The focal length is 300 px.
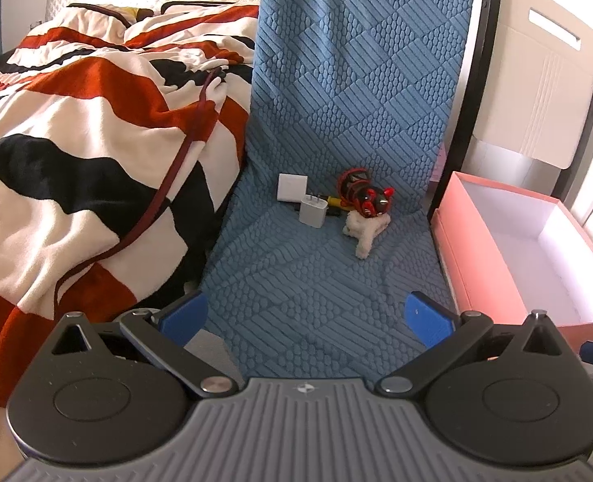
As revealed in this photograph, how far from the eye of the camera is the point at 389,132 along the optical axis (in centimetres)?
50.2

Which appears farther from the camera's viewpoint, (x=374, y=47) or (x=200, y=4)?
(x=200, y=4)

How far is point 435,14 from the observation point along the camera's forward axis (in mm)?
360

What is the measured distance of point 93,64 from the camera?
0.362 m

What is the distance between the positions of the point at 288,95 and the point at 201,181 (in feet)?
0.717

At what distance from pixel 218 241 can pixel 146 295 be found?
18.1 centimetres

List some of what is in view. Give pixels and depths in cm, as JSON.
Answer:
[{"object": "white square block", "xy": [293, 187], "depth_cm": 55.5}, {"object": "white charger plug", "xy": [313, 210], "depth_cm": 51.6}, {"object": "blue textured chair seat", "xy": [308, 277], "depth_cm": 44.5}]

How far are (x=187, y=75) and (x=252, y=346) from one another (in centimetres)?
50.6

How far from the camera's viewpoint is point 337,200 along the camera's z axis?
554mm

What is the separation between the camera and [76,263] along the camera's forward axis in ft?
0.686

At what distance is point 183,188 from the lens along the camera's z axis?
36.7cm

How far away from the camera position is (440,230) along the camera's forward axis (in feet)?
1.739

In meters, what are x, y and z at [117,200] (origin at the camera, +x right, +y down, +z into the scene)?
(-0.181, -0.038, 0.268)

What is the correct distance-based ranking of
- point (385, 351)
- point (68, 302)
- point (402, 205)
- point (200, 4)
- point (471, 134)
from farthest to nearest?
point (200, 4), point (402, 205), point (471, 134), point (385, 351), point (68, 302)

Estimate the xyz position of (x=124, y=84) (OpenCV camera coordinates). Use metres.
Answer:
(-0.271, -0.236, 0.371)

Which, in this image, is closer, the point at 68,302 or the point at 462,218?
the point at 68,302

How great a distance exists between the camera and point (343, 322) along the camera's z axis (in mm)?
390

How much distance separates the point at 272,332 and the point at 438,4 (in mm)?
567
